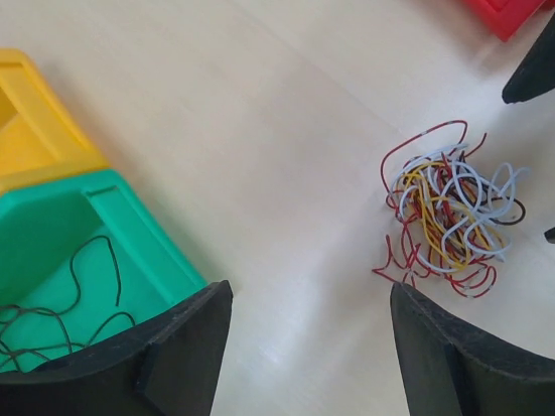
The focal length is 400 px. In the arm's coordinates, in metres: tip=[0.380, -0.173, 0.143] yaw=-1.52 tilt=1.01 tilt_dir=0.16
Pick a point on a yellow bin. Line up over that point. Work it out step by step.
Yellow bin: pixel (50, 150)
Spot straight below the gripper: (346, 290)
Offset right in the image ≈ -0.189 m
Offset up in the image ≈ 0.092 m
Image right, in the arm's axes = (cos(yaw), sin(yaw)) = (cos(-1.52), sin(-1.52)) = (0.051, -0.999)
Image up, in the arm's axes = (-sin(yaw), cos(yaw)) = (0.999, 0.051)
Move = offset right * image right + offset up * image up = -0.189 * (0.051, -0.999) + 0.092 * (0.999, 0.051) = (0.082, 0.194) m
Target = tip + move = (0.380, -0.173) + (0.082, 0.194) = (0.462, 0.021) m
Length of the move = sqrt(0.082^2 + 0.194^2) = 0.211 m
Lined up before the move (within 0.02 m)? 0.211 >= 0.02, so no
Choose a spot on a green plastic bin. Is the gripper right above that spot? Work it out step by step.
Green plastic bin: pixel (47, 221)
Spot straight below the gripper: (346, 290)
Offset right in the image ≈ -0.186 m
Offset up in the image ≈ 0.045 m
Image right, in the arm's axes = (cos(yaw), sin(yaw)) = (cos(-1.52), sin(-1.52)) = (0.051, -0.999)
Image up, in the arm's axes = (-sin(yaw), cos(yaw)) = (0.999, 0.051)
Move = offset right * image right + offset up * image up = -0.186 * (0.051, -0.999) + 0.045 * (0.999, 0.051) = (0.035, 0.188) m
Target = tip + move = (0.380, -0.173) + (0.035, 0.188) = (0.415, 0.015) m
Length of the move = sqrt(0.035^2 + 0.188^2) = 0.191 m
Lined up (within 0.02 m)? 0.191 >= 0.02, so no
